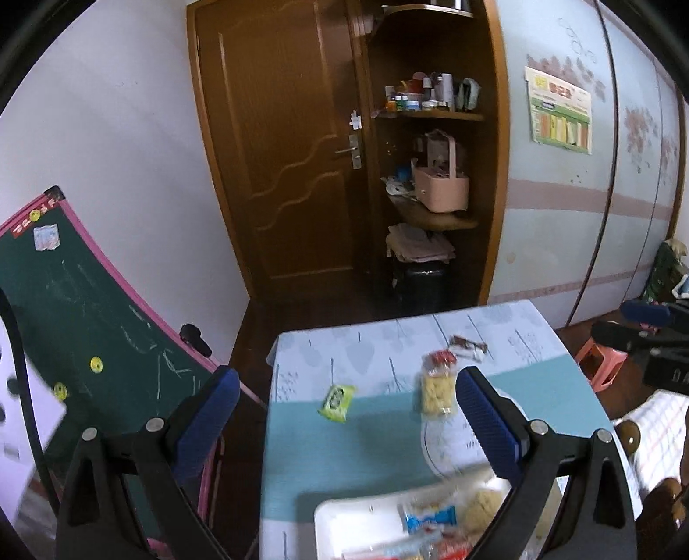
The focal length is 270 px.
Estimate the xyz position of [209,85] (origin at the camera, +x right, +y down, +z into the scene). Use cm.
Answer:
(-69.5, -102.5, 100.0)

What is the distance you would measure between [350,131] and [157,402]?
135.7 cm

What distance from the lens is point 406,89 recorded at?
3.154ft

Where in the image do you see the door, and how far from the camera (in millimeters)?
[285,163], 1302 millimeters

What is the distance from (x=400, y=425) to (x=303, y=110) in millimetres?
1361

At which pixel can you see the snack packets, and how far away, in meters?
[435, 389], 0.409 meters

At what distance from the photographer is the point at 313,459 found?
0.354m

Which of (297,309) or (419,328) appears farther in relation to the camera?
(297,309)

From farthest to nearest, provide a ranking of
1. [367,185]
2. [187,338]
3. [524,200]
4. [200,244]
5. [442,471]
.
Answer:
[367,185] → [200,244] → [524,200] → [187,338] → [442,471]

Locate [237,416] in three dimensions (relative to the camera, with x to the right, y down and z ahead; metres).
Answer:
(-0.488, 0.614, 1.040)

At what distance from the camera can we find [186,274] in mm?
1014

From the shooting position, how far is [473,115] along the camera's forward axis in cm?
69.1

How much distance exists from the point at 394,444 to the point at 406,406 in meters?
0.076

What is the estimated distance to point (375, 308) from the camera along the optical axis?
162.3cm

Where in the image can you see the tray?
[346, 522]

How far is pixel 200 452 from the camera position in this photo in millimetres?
65

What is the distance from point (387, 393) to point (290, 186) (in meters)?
1.222

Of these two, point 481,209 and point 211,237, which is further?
point 211,237

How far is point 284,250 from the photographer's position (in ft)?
5.208

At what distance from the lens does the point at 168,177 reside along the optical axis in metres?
0.878
